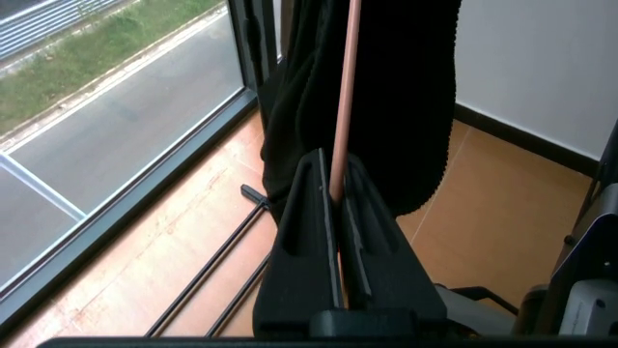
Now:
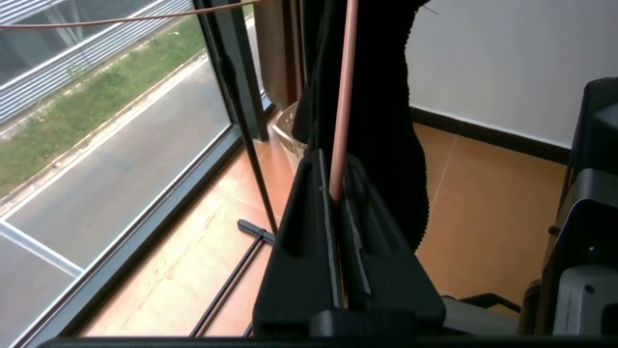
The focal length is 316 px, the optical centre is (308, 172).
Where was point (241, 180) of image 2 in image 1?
[248, 145]
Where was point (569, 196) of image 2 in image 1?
[592, 208]
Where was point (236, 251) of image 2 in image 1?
[236, 215]
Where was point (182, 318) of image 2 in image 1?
[179, 272]
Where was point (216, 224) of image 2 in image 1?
[220, 186]
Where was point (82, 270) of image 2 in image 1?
[85, 214]
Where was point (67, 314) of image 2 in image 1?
[66, 255]
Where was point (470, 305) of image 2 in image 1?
[461, 296]
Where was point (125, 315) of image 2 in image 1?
[124, 262]
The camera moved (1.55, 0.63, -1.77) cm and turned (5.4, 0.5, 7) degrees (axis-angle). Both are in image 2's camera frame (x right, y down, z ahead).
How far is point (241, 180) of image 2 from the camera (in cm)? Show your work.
Match in image 1: (248, 145)
Lens distortion: small
Without the rotation = (248, 145) rotated by (-5.4, -0.5, -7) degrees = (244, 182)
Parallax in x = 244 - 241 = 3 px, too small to triangulate
Estimated depth ≈ 164.4 cm
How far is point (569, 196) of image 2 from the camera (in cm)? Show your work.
Match in image 1: (592, 208)
Lens distortion: small
Without the rotation = (592, 208) rotated by (-5.4, -0.5, -7) degrees = (594, 203)
Parallax in x = 594 - 569 = 25 px
Pixels from centre = 594 - 308 = 286 px
Depth = (focal length × move right - pixels from centre × move ahead) / parallax = (316 × 1.55 - 286 × (-1.77)) / 25 = (489.8 - (-506.22)) / 25 = 996.02 / 25 = 39.8 cm
